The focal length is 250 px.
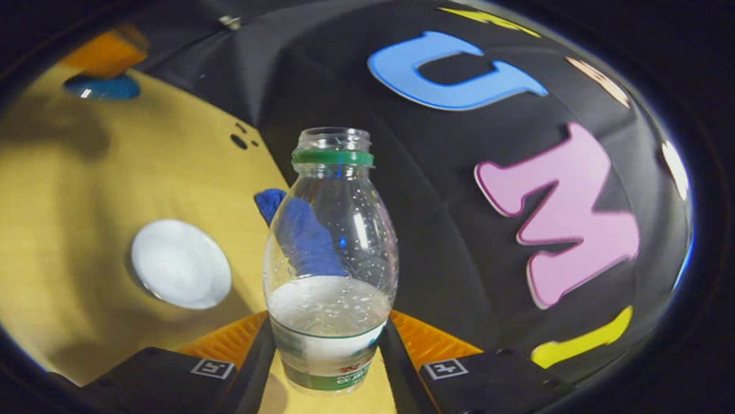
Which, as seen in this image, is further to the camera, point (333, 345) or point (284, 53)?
point (284, 53)

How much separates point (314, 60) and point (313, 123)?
0.170 meters

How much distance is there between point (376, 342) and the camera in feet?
0.370

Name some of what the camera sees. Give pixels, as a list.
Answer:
- water bottle (331, 265)

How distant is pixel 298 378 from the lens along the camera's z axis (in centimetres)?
10.6

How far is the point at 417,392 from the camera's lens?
6.1 centimetres

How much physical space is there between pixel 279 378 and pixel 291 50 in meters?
0.655

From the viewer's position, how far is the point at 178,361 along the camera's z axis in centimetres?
5.3

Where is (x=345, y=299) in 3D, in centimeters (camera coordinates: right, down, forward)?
(-0.8, 4.4, 9.5)

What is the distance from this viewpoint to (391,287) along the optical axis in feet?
0.356

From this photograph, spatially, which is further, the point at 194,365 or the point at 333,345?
the point at 333,345

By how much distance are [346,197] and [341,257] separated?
1.08 inches

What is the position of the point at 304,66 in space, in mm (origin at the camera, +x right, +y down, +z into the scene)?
(-122, -353, 439)

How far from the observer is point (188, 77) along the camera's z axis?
38.9cm

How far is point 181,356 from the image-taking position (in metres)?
0.056

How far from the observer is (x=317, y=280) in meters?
0.093

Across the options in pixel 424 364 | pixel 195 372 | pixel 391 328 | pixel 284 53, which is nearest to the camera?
pixel 195 372

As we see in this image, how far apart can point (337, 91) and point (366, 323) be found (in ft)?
1.714
